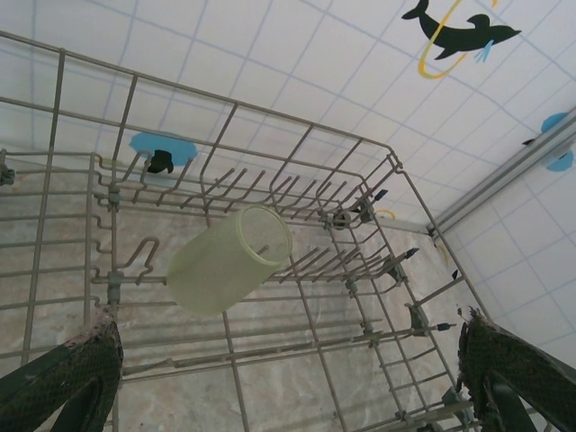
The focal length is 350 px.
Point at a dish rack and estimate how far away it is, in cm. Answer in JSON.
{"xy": [78, 202], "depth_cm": 40.4}
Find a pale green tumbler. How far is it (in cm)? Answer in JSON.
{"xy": [225, 263], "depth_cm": 29.4}
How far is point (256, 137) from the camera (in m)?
0.516
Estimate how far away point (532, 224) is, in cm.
67.4
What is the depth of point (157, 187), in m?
0.479
